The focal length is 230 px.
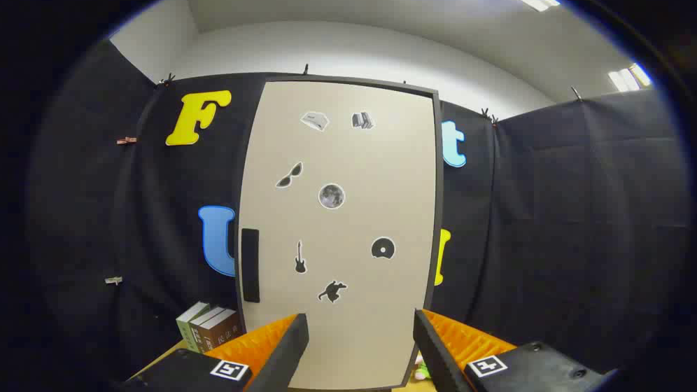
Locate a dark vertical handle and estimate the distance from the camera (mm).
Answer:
[250,264], 365 mm

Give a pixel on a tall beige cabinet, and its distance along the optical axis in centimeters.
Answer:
(340, 236), 39.3 centimeters

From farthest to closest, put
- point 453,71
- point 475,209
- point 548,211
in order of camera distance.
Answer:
point 453,71 > point 475,209 > point 548,211

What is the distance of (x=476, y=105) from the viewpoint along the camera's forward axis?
1333 millimetres

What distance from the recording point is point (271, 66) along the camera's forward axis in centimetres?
108.2

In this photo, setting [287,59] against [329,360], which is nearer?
[329,360]

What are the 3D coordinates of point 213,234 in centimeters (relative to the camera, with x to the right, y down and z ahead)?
(-58.1, 17.1, 84.7)

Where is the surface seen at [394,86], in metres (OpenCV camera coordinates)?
(0.092, -0.269, 0.430)

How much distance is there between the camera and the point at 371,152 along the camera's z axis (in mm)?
415

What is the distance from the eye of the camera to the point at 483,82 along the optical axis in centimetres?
137.7

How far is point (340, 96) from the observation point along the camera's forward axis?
42.8cm

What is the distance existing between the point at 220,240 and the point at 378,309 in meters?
0.76

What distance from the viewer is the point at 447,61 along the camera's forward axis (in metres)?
1.35

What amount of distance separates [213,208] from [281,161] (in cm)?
65.8

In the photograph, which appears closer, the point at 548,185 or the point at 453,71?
the point at 548,185

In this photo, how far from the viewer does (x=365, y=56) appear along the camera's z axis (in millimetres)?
1216

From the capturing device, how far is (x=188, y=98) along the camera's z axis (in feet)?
2.93

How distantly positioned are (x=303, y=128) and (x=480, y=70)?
1.86m

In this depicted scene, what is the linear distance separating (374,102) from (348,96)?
0.178 ft
